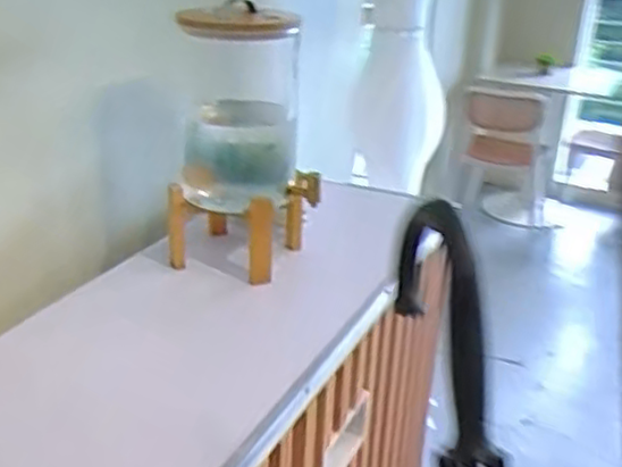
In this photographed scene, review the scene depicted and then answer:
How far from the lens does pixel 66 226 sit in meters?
1.387

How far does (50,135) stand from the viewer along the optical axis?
1.326m

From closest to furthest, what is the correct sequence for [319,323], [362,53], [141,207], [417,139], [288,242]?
[319,323] < [288,242] < [141,207] < [417,139] < [362,53]

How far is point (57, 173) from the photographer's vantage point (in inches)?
53.45

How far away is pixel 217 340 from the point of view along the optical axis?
3.627 feet

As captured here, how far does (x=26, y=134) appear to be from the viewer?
127.9 cm

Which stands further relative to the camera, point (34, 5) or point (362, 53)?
point (362, 53)

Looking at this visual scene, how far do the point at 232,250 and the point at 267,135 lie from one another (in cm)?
25.9

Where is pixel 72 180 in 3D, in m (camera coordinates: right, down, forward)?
(-0.441, -0.098, 1.382)

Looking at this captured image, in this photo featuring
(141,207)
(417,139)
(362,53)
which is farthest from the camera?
(362,53)

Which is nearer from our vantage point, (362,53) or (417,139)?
(417,139)

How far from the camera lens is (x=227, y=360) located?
107.1 cm

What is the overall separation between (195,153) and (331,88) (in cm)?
120.8

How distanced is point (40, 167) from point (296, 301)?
1.682 feet

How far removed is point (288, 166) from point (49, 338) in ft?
1.542

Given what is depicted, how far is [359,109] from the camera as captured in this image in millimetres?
1945

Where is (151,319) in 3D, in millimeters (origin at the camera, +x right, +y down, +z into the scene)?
(-233, 126, 1099)

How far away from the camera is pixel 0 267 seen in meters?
1.246

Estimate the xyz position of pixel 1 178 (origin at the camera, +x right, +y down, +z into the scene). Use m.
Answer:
(-0.515, -0.091, 1.241)

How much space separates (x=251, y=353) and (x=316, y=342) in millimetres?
120

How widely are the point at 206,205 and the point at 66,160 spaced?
1.041 feet

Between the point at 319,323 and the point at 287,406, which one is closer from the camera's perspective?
the point at 287,406

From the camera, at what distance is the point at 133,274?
1219mm
